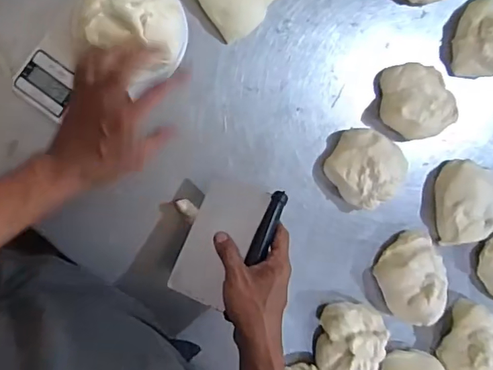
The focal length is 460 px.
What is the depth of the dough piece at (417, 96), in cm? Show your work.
Endpoints: (378, 108), (457, 108)
Real size ≈ 11.0 cm
Size in pixels = 457 - 378 = 79 px
Depth = focal length · real size / size in pixels = 460 · 11.0 / 79 = 64.1 cm
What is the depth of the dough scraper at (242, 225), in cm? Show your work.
Endpoints: (251, 186), (202, 304)
Real size ≈ 15.3 cm
Size in pixels = √((251 - 202)² + (304 - 186)²) = 128 px
Depth = focal length · real size / size in pixels = 460 · 15.3 / 128 = 55.0 cm
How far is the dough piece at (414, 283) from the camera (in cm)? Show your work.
Endpoints: (413, 229), (413, 325)
Real size ≈ 13.0 cm
Size in pixels = 325 - 229 = 96 px
Depth = focal length · real size / size in pixels = 460 · 13.0 / 96 = 62.3 cm
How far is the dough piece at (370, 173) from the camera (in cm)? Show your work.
Endpoints: (332, 148), (398, 191)
Real size ≈ 10.6 cm
Size in pixels = √((398 - 332)² + (191 - 148)²) = 79 px
Depth = focal length · real size / size in pixels = 460 · 10.6 / 79 = 61.7 cm
